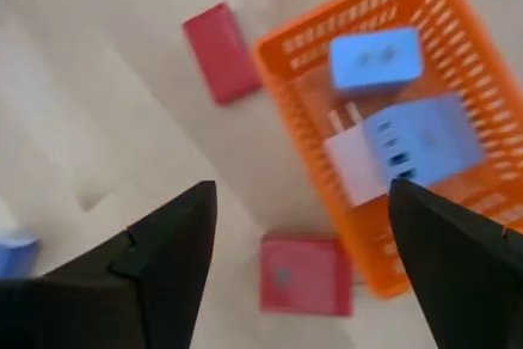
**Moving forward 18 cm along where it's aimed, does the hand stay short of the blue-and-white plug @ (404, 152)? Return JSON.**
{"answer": false}

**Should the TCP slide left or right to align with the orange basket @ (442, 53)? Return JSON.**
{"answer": "right"}

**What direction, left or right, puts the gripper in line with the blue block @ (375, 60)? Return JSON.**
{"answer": "right"}

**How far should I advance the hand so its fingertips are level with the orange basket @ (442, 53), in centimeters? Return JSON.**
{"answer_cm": 14}

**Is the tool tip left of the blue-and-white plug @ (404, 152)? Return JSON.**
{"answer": true}

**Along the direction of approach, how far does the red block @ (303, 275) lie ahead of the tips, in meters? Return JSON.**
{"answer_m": 0.09}

